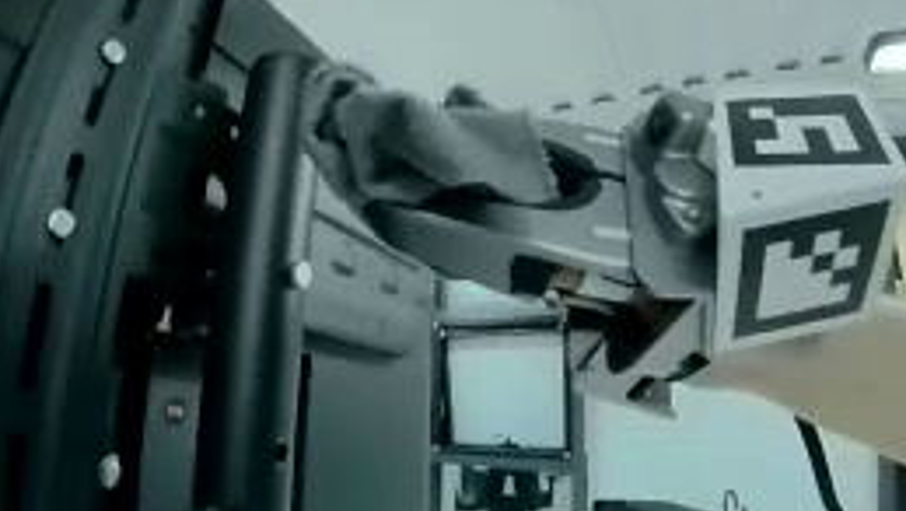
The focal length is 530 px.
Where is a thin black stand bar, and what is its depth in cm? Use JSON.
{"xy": [257, 344], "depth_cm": 25.1}
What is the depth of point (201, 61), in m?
0.389
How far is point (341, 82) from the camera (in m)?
0.180
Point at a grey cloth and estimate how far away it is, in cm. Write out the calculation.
Position in the image: (379, 145)
Edge pixels: (306, 136), (536, 136)
Span in the image = 536 − 306 = 230 px
Physical span ≈ 8.1 cm
Distance = focal length × physical span ÷ span in the image = 530 × 8.1 ÷ 230 = 18.7 cm
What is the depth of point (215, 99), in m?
0.293
